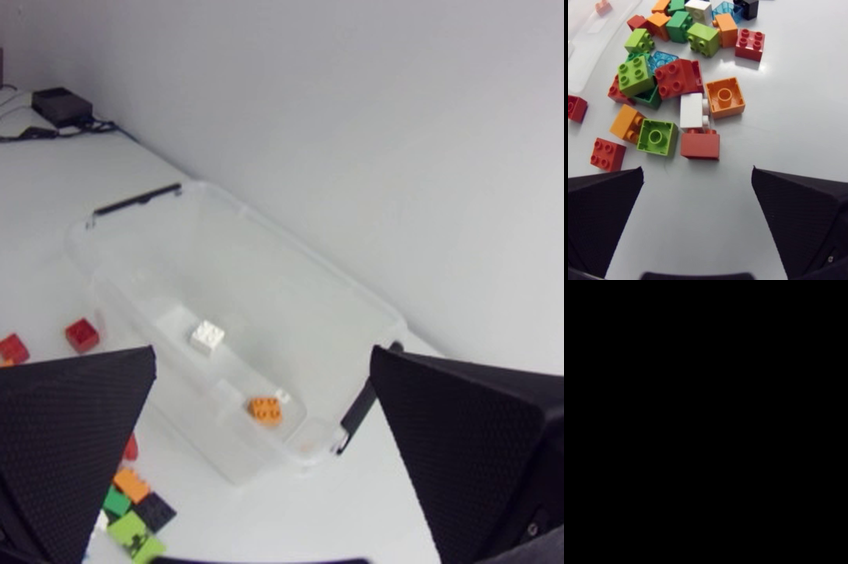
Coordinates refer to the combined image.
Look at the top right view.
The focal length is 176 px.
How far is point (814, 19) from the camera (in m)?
0.199
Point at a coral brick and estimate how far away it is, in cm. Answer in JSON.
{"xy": [700, 145], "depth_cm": 14.2}
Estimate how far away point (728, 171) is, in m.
0.163
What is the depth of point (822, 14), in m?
0.201
